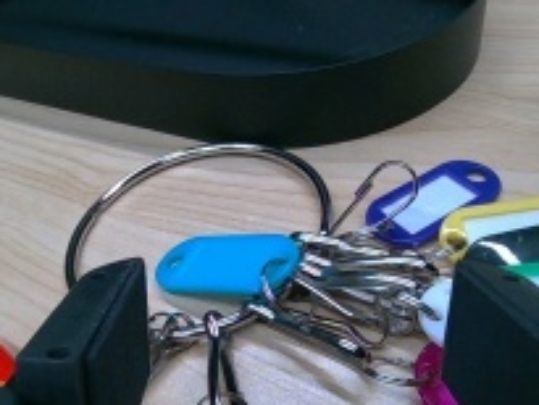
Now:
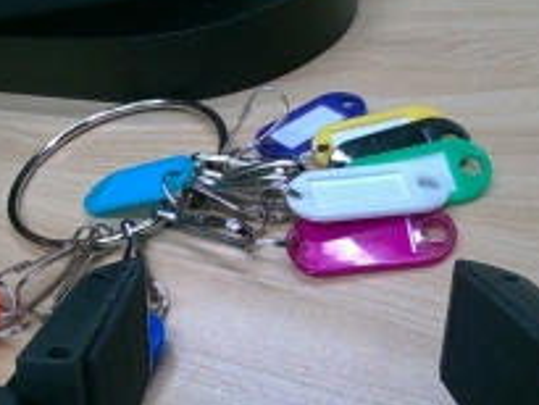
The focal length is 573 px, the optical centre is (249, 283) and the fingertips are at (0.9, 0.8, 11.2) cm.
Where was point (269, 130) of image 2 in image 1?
[383, 204]
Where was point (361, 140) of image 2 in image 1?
[505, 237]
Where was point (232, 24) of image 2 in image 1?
[344, 69]
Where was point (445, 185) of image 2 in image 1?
out of view
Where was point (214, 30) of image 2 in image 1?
[321, 73]
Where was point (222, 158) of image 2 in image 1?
[330, 241]
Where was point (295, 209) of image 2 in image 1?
[429, 332]
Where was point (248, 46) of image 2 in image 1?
[358, 93]
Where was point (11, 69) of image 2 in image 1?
[76, 87]
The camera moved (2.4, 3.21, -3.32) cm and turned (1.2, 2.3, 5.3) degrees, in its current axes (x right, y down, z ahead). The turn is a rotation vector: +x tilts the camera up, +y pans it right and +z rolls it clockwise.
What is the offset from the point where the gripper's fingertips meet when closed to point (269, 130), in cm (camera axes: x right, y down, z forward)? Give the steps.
Same point in image 1: (383, 204)
Lens distortion: small
With the camera's turn undone = (383, 204) rotated by (-1.2, -2.3, -5.3) degrees = (351, 206)
Parallax in x = 351 − 269 = 82 px
Pixels from centre = 351 − 249 = 102 px
Depth = (focal length × move right − pixels from centre × move ahead) ÷ parallax = (573 × 2.4 − 102 × (-3.32)) ÷ 82 = (1375.2 − (-338.64)) ÷ 82 = 1713.84 ÷ 82 = 20.9 cm
Right of the camera = (x − centre x) × depth ÷ focal length = (269 − 249) × 20.9 ÷ 573 = 0.7 cm
Down from the camera = (y − centre y) × depth ÷ focal length = (130 − 283) × 20.9 ÷ 573 = -5.6 cm
From the fingertips = (right, down, depth) − fingertips = (0.7, -5.6, 20.9) − (0.9, 0.8, 11.2) = (-0.2, -6.4, 9.7) cm
Between the fingers? no
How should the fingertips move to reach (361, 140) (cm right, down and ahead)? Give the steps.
Same point in image 1: (505, 237)
Lens distortion: small
With the camera's turn undone = (505, 237) rotated by (-1.2, -2.3, -5.3) degrees = (473, 228)
Parallax in x = 473 − 361 = 112 px
Pixels from centre = 473 − 249 = 224 px
Depth = (focal length × move right − pixels from centre × move ahead) ÷ parallax = (573 × 2.4 − 224 × (-3.32)) ÷ 112 = (1375.2 − (-743.68)) ÷ 112 = 2118.88 ÷ 112 = 18.9 cm
Right of the camera = (x − centre x) × depth ÷ focal length = (361 − 249) × 18.9 ÷ 573 = 3.7 cm
Down from the camera = (y − centre y) × depth ÷ focal length = (140 − 283) × 18.9 ÷ 573 = -4.7 cm
From the fingertips = (right, down, depth) − fingertips = (3.7, -4.7, 18.9) − (0.9, 0.8, 11.2) = (2.8, -5.5, 7.7) cm
Between the fingers? no
